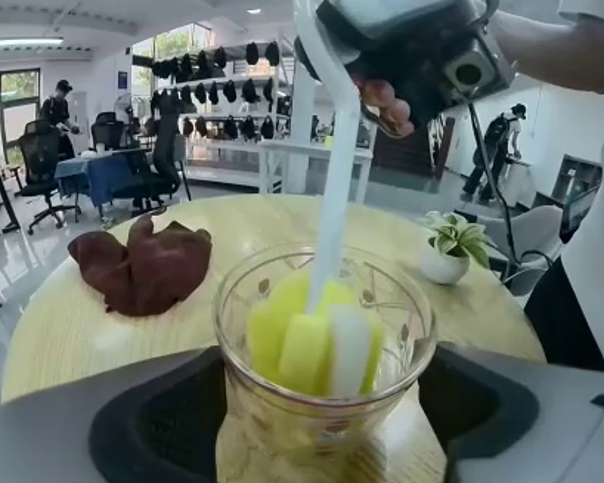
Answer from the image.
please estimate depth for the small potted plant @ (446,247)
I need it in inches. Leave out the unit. 7.8
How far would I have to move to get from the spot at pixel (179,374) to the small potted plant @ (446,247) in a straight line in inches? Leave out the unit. 9.3
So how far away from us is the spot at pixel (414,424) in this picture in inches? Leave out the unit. 4.1
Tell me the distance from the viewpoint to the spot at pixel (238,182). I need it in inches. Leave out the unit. 115.3
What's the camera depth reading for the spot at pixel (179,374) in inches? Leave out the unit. 2.6
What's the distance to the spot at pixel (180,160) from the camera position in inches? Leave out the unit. 85.3
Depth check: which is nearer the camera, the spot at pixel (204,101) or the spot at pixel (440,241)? spot at pixel (440,241)
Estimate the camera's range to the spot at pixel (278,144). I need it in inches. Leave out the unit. 58.4
